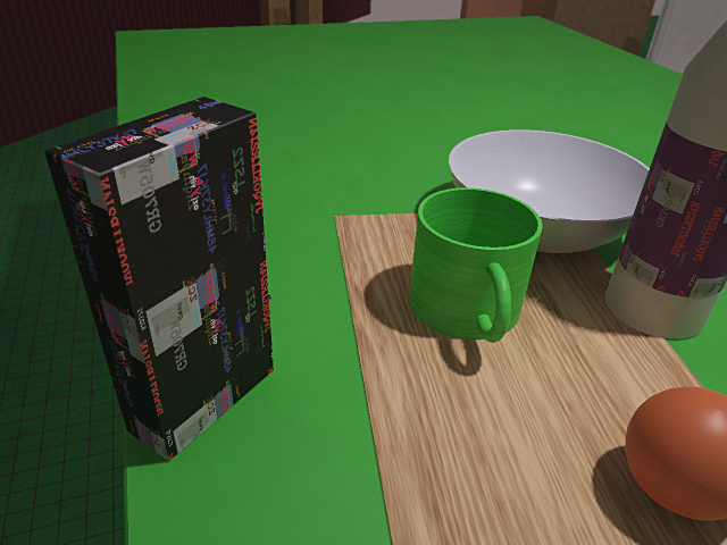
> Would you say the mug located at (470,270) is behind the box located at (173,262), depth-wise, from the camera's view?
yes
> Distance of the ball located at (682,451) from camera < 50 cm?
yes
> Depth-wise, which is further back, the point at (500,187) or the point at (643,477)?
The point at (500,187) is further away.
